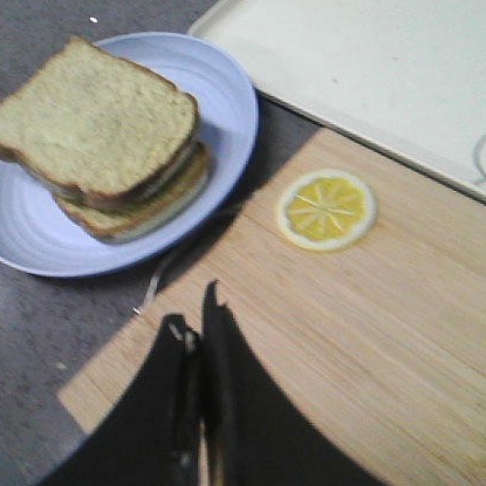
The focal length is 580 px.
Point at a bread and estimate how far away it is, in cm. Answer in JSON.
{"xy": [102, 129], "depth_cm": 39.4}
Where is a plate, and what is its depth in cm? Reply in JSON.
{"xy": [13, 218], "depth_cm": 42.6}
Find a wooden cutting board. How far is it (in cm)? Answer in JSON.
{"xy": [415, 340], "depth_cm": 29.8}
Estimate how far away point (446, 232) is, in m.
0.327
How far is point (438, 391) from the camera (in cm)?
28.2
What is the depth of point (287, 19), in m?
0.490
